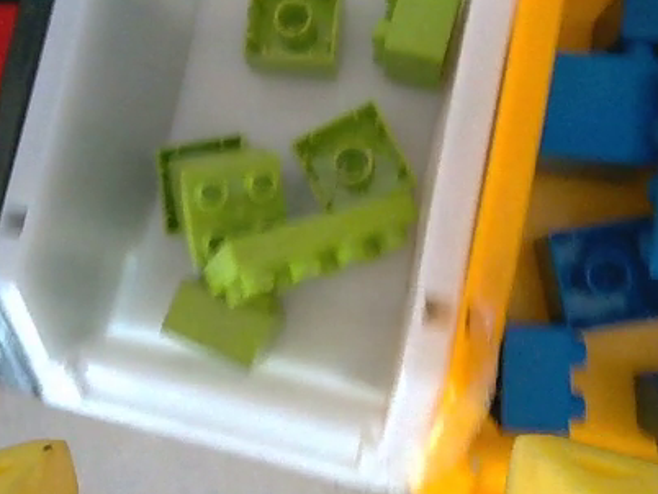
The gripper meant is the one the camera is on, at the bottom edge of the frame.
Would the white container seen at (139,48) remain out ahead of the end effector after it moves 0.1 m forward? (Y/N) Answer: Y
How far ahead along the tool axis is the orange container seen at (516,162) from the TCP? No need to be exact. Answer: About 0.07 m
What left-right and up-down translation of the end effector aligns it with the white container seen at (139,48), leaving depth alone? No need to be exact. Answer: 0.05 m left and 0.03 m up
To get my fingers lined up with the orange container seen at (516,162), which way and how far do I move sideways? No need to be exact. Answer: 0.05 m right
